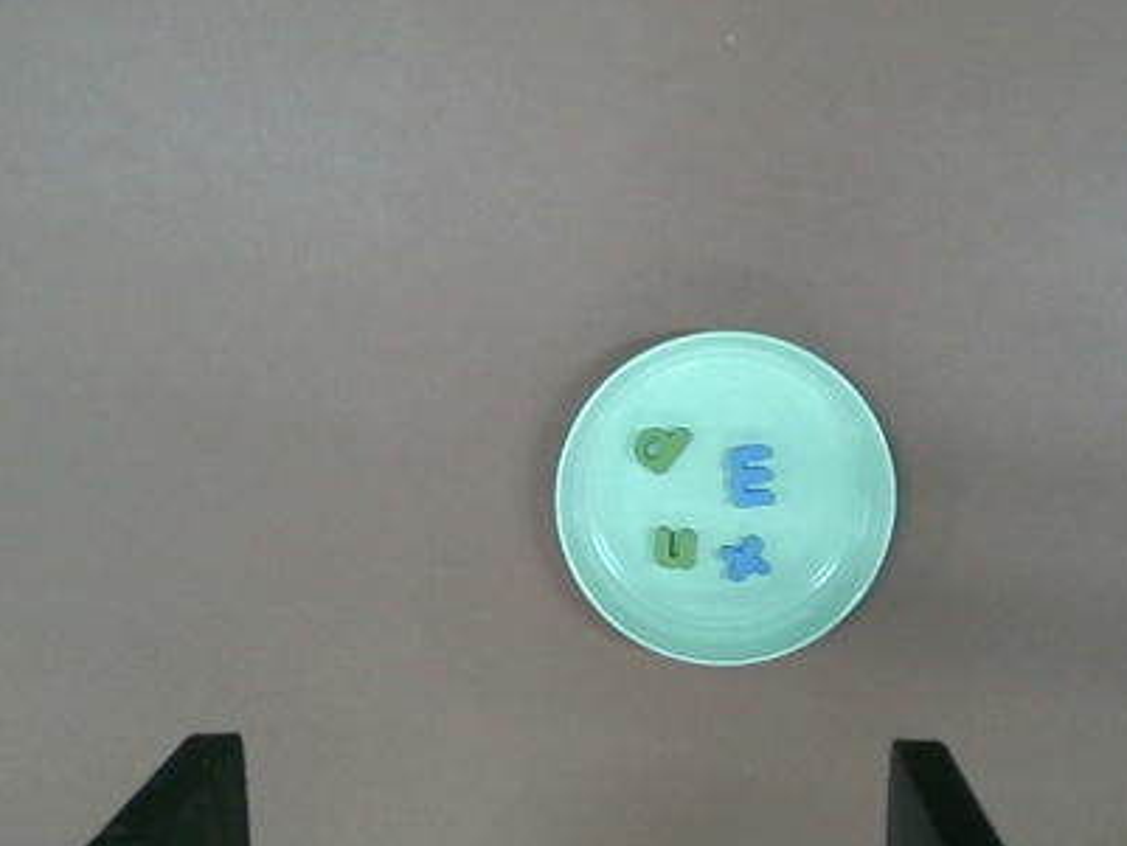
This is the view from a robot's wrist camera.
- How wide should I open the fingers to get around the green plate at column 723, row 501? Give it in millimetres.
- 201 millimetres.
